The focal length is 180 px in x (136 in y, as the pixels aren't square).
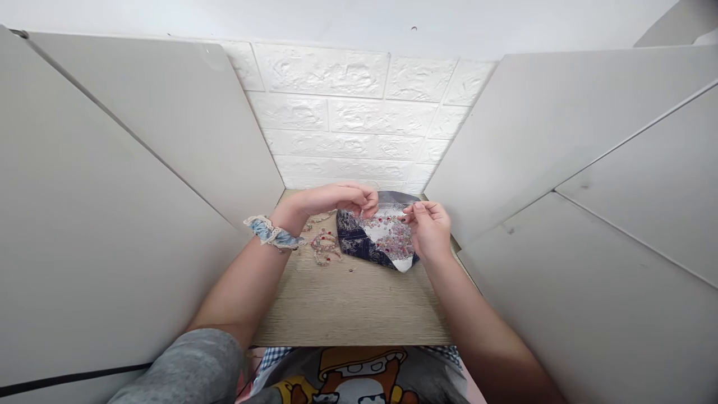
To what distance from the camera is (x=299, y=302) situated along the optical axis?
0.275 m

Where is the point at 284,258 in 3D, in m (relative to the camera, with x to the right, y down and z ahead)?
(-0.093, 0.096, 0.233)

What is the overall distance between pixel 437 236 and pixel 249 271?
0.240 m

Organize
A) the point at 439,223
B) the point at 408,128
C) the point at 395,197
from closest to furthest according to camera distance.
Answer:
the point at 439,223 → the point at 408,128 → the point at 395,197

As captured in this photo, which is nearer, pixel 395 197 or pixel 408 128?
pixel 408 128

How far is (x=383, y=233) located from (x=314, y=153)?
281 millimetres

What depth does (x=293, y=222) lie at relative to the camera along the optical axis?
22.4cm

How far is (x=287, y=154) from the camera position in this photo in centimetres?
40.6

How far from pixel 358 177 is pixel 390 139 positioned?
143mm

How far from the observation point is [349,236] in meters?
0.345

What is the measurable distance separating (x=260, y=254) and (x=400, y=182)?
390 mm

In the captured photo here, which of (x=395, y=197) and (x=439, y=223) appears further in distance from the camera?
(x=395, y=197)

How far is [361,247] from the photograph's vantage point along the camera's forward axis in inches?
13.00

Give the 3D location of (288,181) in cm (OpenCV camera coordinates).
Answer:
(-18.4, -7.6, 48.2)

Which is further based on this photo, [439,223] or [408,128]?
[408,128]

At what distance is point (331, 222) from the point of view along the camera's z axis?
408 mm

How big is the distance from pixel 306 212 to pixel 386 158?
0.904 feet

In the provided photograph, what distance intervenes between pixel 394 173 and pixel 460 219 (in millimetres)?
208

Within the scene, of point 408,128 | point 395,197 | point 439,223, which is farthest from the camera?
point 395,197

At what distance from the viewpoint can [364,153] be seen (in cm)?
40.4

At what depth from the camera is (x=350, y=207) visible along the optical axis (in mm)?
269

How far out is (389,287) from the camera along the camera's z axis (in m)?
0.304

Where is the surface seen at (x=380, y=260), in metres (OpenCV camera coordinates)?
(0.043, 0.136, 0.320)
